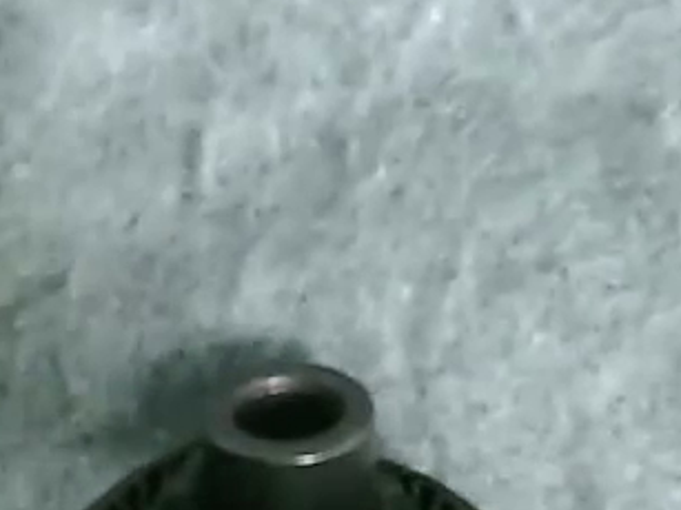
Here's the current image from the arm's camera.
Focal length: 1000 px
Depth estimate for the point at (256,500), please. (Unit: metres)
About 0.105m
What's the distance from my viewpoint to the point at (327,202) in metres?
About 0.133m
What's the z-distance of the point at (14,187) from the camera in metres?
About 0.139m
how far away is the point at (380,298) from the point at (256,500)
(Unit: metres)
About 0.036m
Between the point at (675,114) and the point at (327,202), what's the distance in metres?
About 0.046m
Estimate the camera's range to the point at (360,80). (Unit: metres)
About 0.133m
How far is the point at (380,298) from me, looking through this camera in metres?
About 0.131m
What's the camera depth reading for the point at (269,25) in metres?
About 0.135m
